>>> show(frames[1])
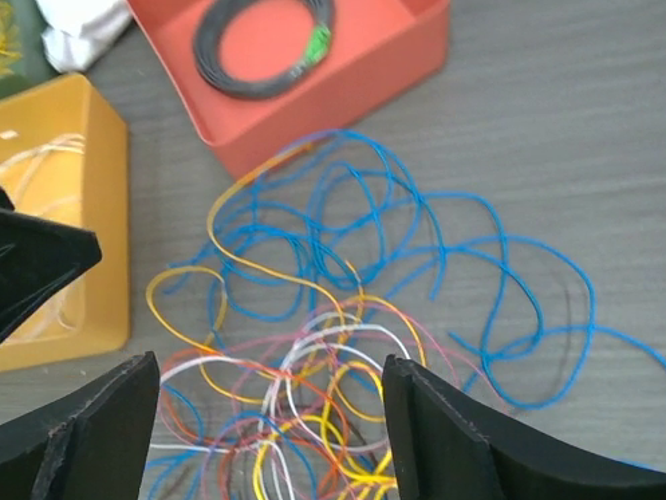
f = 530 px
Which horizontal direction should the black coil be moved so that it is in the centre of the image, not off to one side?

right

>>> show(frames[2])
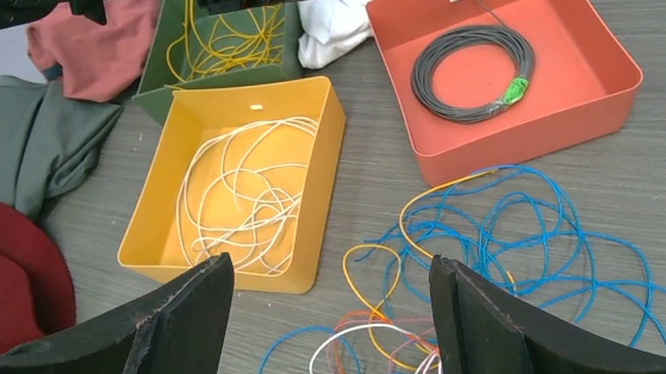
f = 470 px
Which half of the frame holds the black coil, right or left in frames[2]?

right

